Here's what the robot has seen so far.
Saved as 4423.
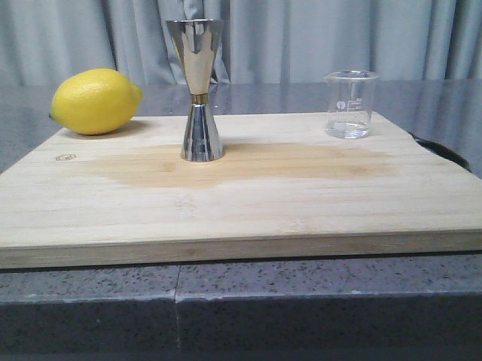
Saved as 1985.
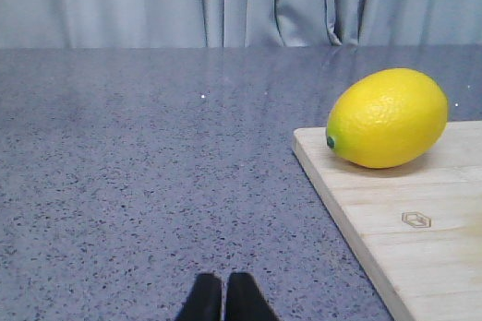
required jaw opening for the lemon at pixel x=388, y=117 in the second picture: 7.8cm
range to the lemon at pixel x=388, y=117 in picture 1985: 29.3cm
